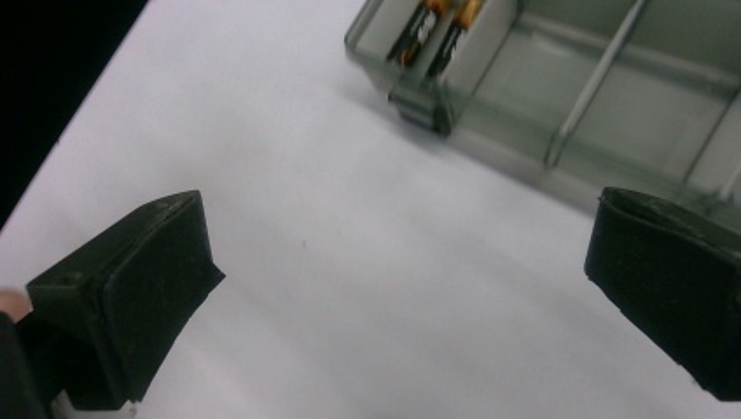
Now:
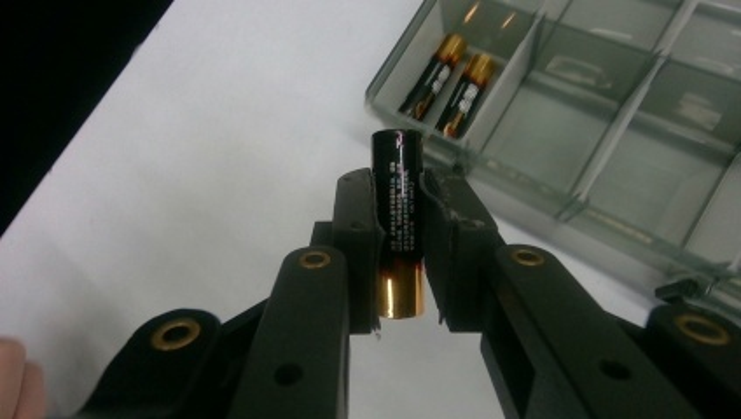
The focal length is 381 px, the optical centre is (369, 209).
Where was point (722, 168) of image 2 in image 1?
[725, 105]
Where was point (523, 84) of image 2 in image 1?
[513, 28]
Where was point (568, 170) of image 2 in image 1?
[559, 114]
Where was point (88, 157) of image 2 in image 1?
[93, 127]
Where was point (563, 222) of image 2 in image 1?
[553, 166]
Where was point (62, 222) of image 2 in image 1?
[70, 189]
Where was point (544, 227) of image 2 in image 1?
[533, 174]
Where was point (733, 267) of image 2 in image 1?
[725, 193]
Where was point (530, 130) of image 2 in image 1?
[520, 75]
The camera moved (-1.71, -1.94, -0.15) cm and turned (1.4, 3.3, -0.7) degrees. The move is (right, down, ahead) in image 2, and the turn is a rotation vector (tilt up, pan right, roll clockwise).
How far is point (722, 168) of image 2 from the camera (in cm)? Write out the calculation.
In image 1: (725, 105)
Lens distortion: small
Corrected for the turn = (725, 105) rotated by (-1.4, -3.3, 0.7) degrees = (685, 124)
Parallax in y = 124 − 168 = -44 px
Pixels from centre = 124 − 209 = -85 px
Depth = (focal length × move down − pixels from centre × move ahead) ÷ parallax = (381 × (-1.94) − (-85) × (-0.15)) ÷ (-44) = (-739.14 − 12.75) ÷ (-44) = -751.89 ÷ (-44) = 17.1 cm
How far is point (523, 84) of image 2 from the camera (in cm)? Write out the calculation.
In image 1: (513, 28)
Lens distortion: small
Corrected for the turn = (513, 28) rotated by (-1.4, -3.3, 0.7) degrees = (489, 44)
Parallax in y = 44 − 84 = -40 px
Pixels from centre = 44 − 209 = -165 px
Depth = (focal length × move down − pixels from centre × move ahead) ÷ parallax = (381 × (-1.94) − (-165) × (-0.15)) ÷ (-40) = (-739.14 − 24.75) ÷ (-40) = -763.89 ÷ (-40) = 19.1 cm
